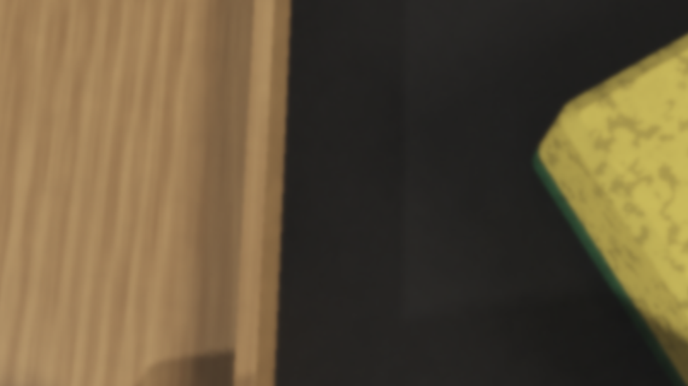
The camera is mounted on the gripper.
> Are the camera and the tray near <41, 163> separated by more than 26 cm?
(a) No
(b) Yes
a
> Could you estimate how far the spot at pixel <45, 279> is from the camera?
(a) 12.3 cm
(b) 7.9 cm
(c) 5.1 cm
a
> Find the depth of the spot at pixel <402, 265>.
(a) 6.0 cm
(b) 11.9 cm
b
> Along the viewing direction, how far away is the spot at pixel <219, 340>?
(a) 11.8 cm
(b) 23.2 cm
(c) 8.4 cm
(d) 16.5 cm
a
